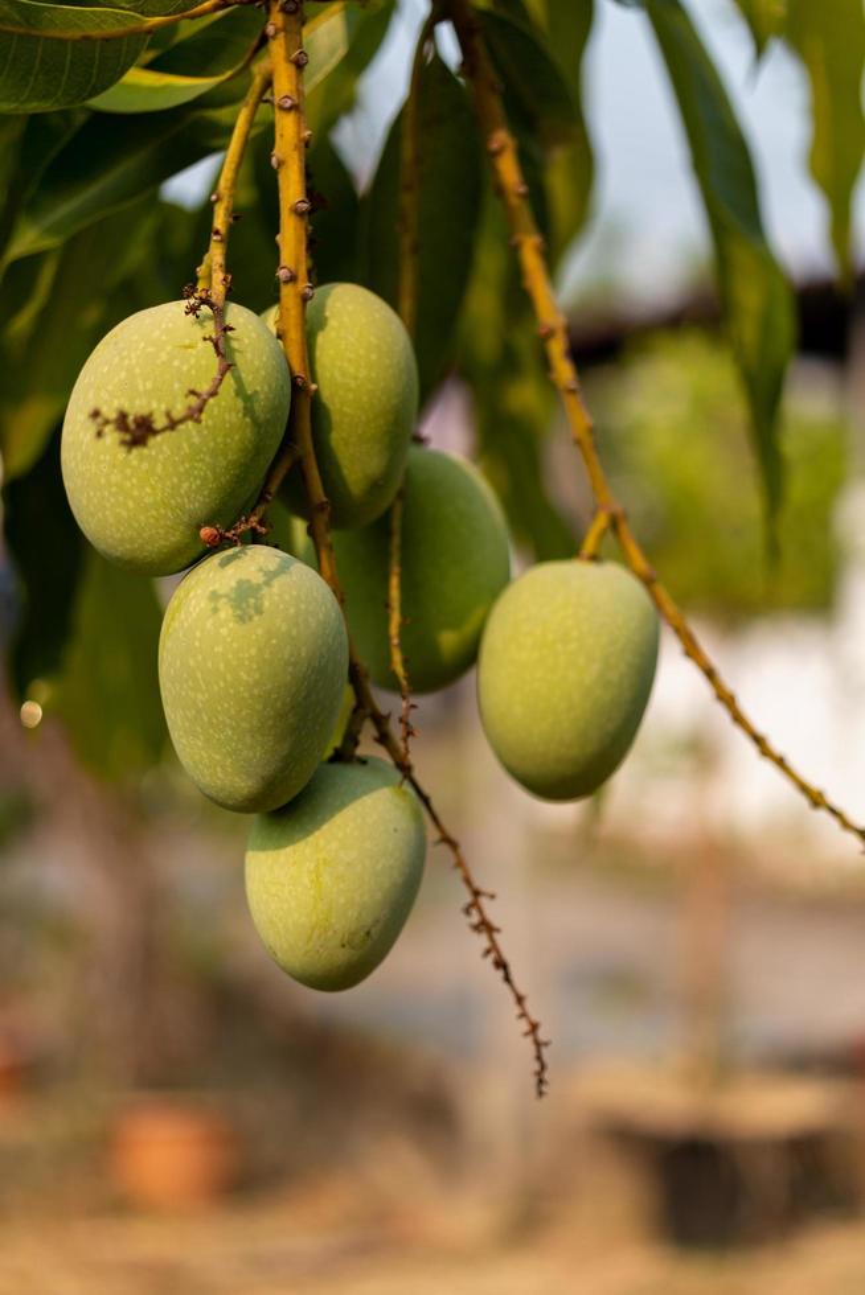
The breadth of the speckled green mango seen at (x=179, y=460) is about 8cm.
